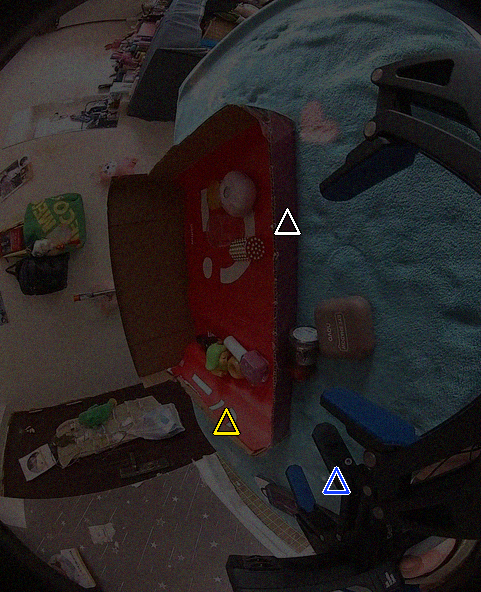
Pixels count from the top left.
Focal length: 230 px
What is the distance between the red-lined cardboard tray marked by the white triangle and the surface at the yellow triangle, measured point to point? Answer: roughly 26.9 centimetres
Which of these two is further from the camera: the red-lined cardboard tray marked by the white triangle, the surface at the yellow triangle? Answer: the surface at the yellow triangle
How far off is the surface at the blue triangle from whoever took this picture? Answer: roughly 10.0 centimetres
